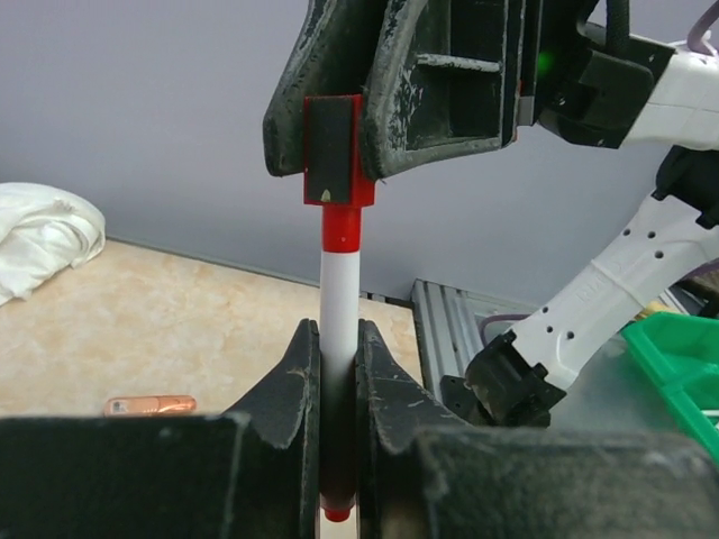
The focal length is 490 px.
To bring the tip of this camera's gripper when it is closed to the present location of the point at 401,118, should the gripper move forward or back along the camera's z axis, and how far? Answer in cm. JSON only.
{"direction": "back", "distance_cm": 4.5}

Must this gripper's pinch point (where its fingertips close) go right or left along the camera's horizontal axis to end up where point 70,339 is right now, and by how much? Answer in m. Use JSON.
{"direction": "left", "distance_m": 0.317}

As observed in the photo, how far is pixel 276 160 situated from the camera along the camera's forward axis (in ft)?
0.329

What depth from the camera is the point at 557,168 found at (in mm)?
721

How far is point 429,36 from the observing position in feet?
0.419

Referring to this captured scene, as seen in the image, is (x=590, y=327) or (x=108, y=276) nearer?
(x=590, y=327)

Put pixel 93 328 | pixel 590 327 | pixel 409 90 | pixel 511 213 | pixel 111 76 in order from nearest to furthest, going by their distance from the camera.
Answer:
pixel 409 90 < pixel 590 327 < pixel 93 328 < pixel 111 76 < pixel 511 213

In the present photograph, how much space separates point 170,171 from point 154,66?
0.148 meters

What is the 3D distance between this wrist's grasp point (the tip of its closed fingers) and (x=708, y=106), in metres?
0.309

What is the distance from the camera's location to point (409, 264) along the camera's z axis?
0.812m

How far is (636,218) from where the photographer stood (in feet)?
1.485

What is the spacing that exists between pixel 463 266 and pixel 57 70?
66.1 cm

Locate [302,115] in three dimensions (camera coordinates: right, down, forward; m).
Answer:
(-0.012, -0.033, 0.102)

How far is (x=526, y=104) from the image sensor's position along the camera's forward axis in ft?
0.544

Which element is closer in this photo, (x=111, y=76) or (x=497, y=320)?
(x=111, y=76)

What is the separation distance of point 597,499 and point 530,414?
1.585 feet

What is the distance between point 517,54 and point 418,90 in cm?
5.2

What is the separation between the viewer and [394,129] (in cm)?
9.9

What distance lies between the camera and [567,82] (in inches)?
9.60

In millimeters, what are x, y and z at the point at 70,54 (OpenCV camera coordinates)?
(-382, -284, 619)

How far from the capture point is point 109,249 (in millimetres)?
665

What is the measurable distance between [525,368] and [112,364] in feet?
1.413

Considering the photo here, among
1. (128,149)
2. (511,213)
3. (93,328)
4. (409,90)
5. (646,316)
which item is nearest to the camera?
(409,90)

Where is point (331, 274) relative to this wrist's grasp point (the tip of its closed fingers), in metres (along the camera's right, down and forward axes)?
(0.000, -0.018, -0.035)

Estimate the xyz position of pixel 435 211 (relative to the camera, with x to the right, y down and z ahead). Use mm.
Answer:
(116, -89, 756)

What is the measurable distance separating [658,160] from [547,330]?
414 mm

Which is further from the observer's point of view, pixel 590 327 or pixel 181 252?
pixel 181 252
